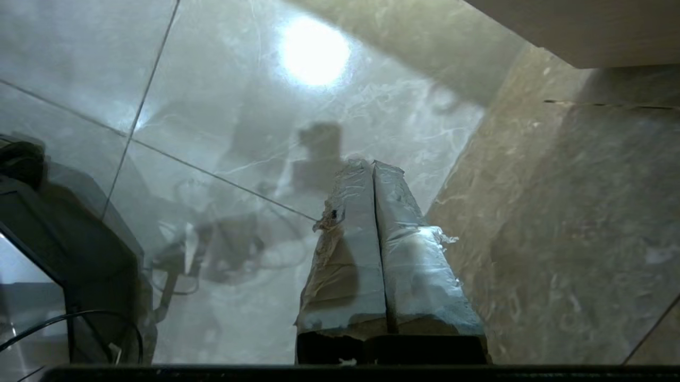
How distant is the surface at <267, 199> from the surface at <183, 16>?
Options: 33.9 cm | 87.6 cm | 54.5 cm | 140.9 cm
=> 33.9 cm
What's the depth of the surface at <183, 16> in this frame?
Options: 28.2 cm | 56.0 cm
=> 56.0 cm
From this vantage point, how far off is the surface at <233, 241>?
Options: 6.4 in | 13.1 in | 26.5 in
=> 26.5 in
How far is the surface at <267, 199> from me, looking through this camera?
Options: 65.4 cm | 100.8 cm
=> 65.4 cm
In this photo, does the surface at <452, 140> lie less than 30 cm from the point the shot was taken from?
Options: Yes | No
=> No
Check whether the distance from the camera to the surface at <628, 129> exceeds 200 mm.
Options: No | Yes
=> Yes
